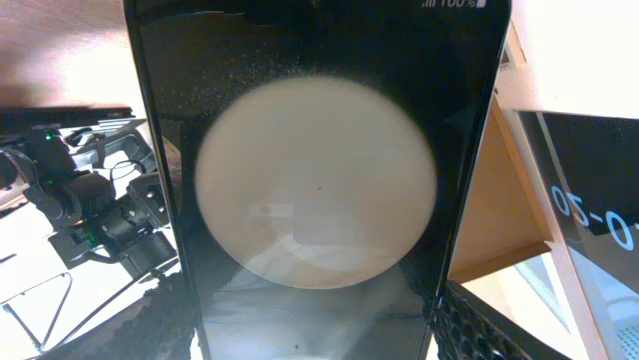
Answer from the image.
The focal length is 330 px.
Query: Looking at this photo, what's the depth of the surface at (x=265, y=85)?
A. 11.7 centimetres
B. 3.9 centimetres
C. 20.2 centimetres
D. 6.8 centimetres
Result: D
Query: How distant is the surface at (x=249, y=234) from the surface at (x=198, y=303)?
A. 2.9 centimetres
B. 1.4 centimetres
Result: A
Query: What's the depth to the surface at (x=551, y=124)?
A. 74.6 centimetres
B. 106.8 centimetres
Result: A
